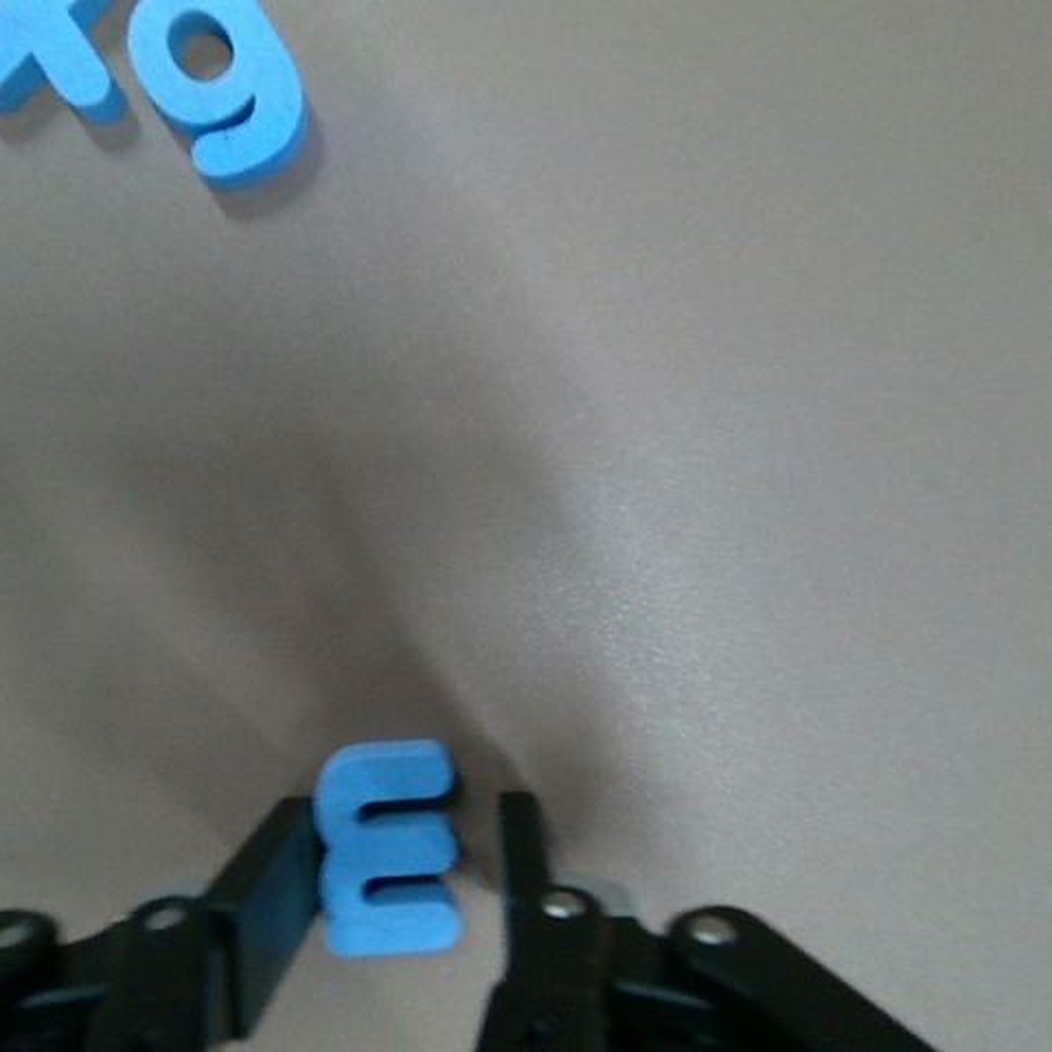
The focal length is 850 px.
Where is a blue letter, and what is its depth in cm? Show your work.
Pixel: (246, 115)
Edges: (165, 115), (280, 39)
Span in pixels = sqrt((280 - 165)**2 + (115 - 39)**2) = 138 px
Actual span ~ 2.3 cm
Depth = focal length * actual span / span in pixels = 850 * 2.3 / 138 = 14.2 cm
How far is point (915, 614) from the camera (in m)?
0.158
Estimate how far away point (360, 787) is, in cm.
14.8
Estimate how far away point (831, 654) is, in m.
0.157
